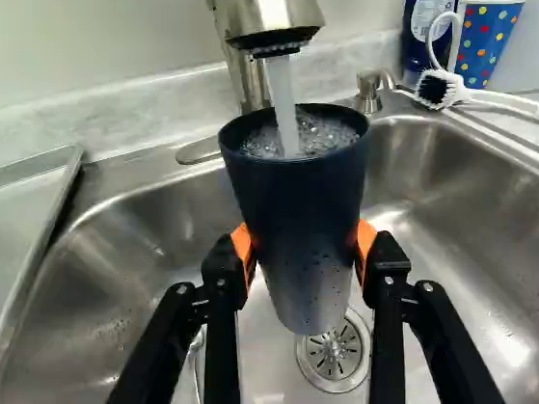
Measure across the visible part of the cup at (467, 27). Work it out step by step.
Actual size ~ 10.8 cm
Endpoints: (440, 15), (504, 45)
Size in pixels = sqrt((504 - 440)**2 + (45 - 15)**2) = 71 px
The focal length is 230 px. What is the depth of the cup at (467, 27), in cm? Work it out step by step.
Depth = focal length * actual size / size in pixels = 230 * 10.8 / 71 = 35.0 cm
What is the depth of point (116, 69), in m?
0.330
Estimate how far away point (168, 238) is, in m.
0.340
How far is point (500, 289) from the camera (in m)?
0.326
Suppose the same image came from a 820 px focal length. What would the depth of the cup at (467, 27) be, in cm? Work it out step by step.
Depth = focal length * actual size / size in pixels = 820 * 10.8 / 71 = 124.7 cm
